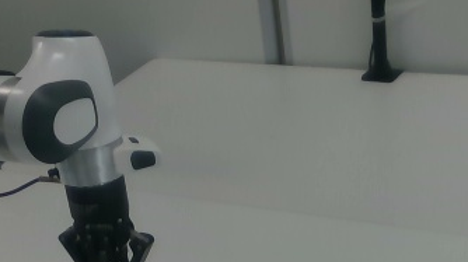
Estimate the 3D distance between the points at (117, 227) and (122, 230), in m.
0.008
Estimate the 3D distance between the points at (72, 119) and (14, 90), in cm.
6.7
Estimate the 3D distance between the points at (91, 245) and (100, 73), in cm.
23.3
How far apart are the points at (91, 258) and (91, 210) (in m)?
0.087
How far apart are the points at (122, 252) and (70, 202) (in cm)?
10.1
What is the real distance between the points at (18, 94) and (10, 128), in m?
0.037
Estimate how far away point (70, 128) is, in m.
0.939
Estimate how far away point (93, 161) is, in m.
1.020
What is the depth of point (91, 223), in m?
1.063
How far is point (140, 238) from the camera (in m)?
1.088
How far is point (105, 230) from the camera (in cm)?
109.3
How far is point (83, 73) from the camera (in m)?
0.971
